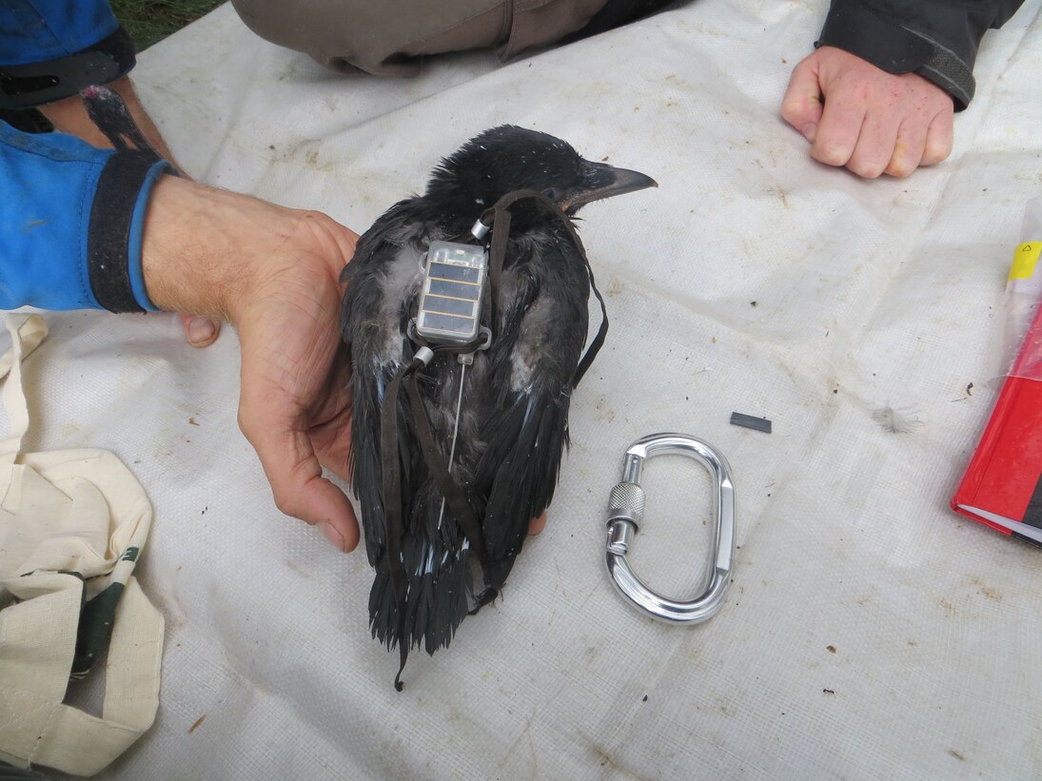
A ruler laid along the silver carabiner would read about 4.0 inches.
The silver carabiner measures 2.7 inches across.
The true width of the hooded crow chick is 4.3 inches.
